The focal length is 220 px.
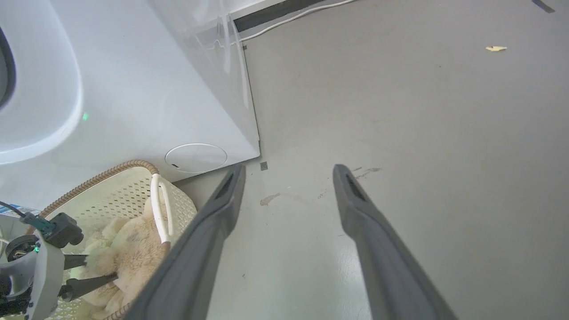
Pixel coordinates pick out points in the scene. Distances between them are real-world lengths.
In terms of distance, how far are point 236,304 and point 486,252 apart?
45.0cm

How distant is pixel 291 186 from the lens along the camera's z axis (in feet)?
1.617

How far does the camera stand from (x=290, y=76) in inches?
24.75

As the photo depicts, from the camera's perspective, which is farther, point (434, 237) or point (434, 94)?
point (434, 94)

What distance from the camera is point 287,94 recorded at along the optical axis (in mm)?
602

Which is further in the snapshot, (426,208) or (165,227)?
(426,208)

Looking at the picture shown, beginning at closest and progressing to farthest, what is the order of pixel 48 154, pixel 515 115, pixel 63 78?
1. pixel 63 78
2. pixel 48 154
3. pixel 515 115

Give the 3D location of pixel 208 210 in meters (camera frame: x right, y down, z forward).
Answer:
(-0.032, 0.015, 0.090)

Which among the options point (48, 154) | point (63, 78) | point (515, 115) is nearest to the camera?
point (63, 78)

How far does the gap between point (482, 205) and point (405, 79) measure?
1.097 ft

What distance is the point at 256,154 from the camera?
495 millimetres

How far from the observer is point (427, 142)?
0.467 meters

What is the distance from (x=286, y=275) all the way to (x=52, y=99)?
459mm

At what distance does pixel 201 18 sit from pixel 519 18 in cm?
79.8

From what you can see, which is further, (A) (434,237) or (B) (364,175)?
(B) (364,175)

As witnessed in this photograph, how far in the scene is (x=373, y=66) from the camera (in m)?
0.578

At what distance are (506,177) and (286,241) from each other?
0.438m

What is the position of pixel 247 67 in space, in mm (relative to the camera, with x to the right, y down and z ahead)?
(-119, -335, 689)

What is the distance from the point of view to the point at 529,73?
475mm

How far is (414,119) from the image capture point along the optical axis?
49.4 centimetres

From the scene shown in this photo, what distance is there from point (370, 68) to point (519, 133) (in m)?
0.355

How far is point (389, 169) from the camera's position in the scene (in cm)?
46.2

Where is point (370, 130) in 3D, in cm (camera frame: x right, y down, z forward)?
(19.7, -10.1, 50.7)
